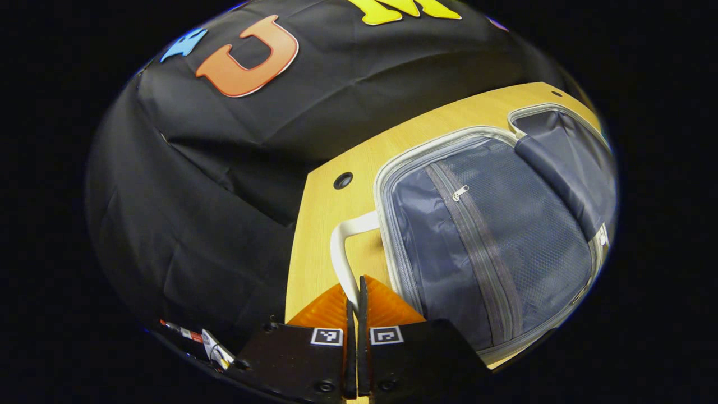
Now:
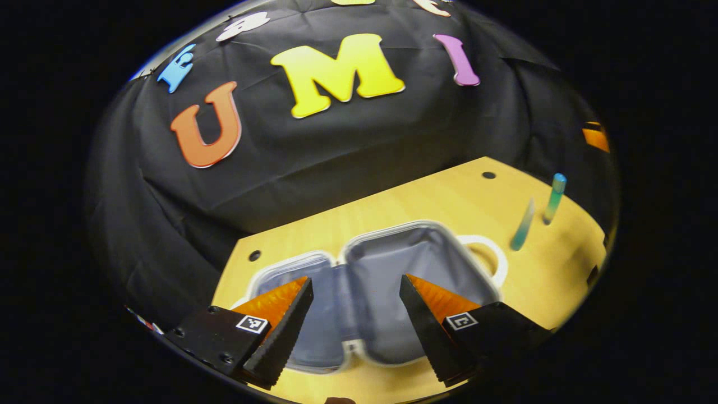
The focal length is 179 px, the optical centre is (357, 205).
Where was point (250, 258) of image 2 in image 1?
[336, 186]
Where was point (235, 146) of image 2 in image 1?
[293, 58]
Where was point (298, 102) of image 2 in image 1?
[367, 14]
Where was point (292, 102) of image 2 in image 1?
[359, 13]
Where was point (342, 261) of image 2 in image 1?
[522, 134]
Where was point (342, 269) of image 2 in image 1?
[529, 141]
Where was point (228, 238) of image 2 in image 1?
[291, 179]
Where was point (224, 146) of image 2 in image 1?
[277, 63]
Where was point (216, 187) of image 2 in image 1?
[271, 110]
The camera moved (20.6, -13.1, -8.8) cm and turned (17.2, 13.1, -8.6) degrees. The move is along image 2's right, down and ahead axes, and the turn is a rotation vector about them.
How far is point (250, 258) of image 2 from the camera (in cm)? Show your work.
In image 1: (336, 186)
Lens distortion: too large to triangulate
Estimated depth ≈ 46.5 cm
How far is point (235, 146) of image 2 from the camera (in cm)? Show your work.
In image 1: (293, 58)
Lens distortion: too large to triangulate
Estimated depth ≈ 42.6 cm
